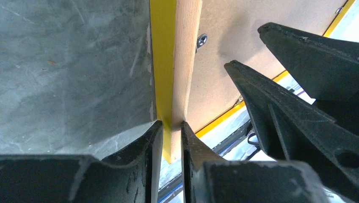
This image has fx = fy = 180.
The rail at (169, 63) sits 6 cm from the gripper's fingertips.
